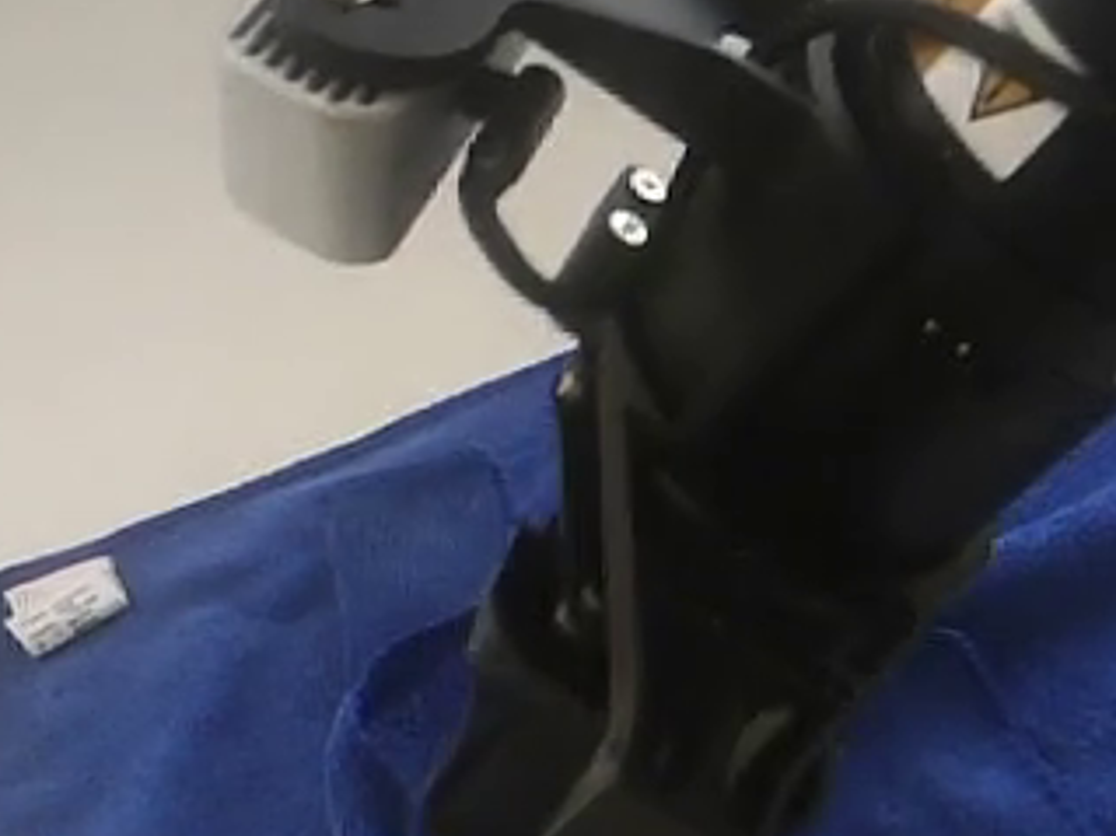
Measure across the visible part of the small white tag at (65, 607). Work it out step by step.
Real size ≈ 2.9 cm
Endpoints: (5, 629), (124, 586)
Size in the image = √((124 − 5)² + (629 − 586)²) = 127 px
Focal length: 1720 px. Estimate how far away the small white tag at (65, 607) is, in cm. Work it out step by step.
Depth = focal length × real size / size in the image = 1720 × 2.9 / 127 = 39.3 cm
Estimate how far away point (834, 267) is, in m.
0.233
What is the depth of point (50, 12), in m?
0.581
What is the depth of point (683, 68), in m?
0.228
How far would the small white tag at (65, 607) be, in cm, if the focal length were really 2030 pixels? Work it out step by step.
Depth = focal length × real size / size in the image = 2030 × 2.9 / 127 = 46.4 cm
